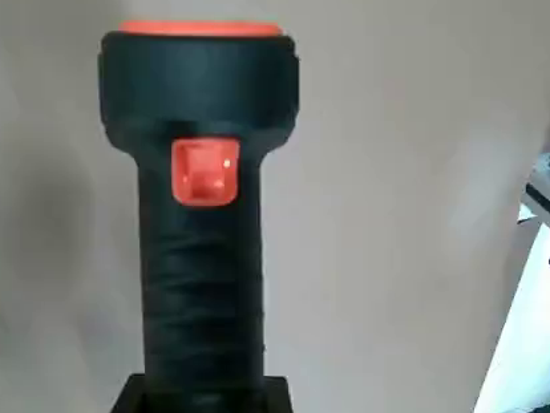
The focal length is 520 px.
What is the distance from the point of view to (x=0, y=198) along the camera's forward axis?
1.121ft

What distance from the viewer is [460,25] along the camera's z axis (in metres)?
0.372

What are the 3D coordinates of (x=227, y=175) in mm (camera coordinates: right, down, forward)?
(-11, -7, 116)

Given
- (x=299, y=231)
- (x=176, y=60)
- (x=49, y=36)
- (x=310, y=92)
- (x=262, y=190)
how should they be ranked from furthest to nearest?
(x=299, y=231)
(x=262, y=190)
(x=310, y=92)
(x=49, y=36)
(x=176, y=60)

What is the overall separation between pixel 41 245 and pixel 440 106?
31.8 centimetres

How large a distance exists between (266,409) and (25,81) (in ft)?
0.869

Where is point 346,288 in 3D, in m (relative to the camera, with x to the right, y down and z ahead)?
(0.067, 0.078, 0.492)

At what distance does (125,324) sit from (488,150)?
34.2cm

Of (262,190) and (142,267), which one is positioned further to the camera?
(262,190)

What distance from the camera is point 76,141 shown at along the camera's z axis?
336 millimetres

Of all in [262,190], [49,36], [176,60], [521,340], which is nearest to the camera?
[176,60]

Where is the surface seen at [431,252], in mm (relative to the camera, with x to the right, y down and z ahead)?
(147, 45, 498)

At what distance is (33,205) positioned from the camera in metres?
0.352

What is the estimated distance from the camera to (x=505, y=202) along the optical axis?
1.598ft

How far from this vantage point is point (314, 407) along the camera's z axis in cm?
59.0

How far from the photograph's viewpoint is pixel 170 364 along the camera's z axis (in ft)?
0.404

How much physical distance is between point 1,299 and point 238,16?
27.9 centimetres

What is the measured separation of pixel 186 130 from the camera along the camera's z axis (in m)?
0.111

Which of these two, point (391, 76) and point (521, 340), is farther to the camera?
point (521, 340)

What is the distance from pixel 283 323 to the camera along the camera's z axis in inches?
19.39

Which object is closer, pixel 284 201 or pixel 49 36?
pixel 49 36

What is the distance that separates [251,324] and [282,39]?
0.225 ft

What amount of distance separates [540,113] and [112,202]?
0.348m
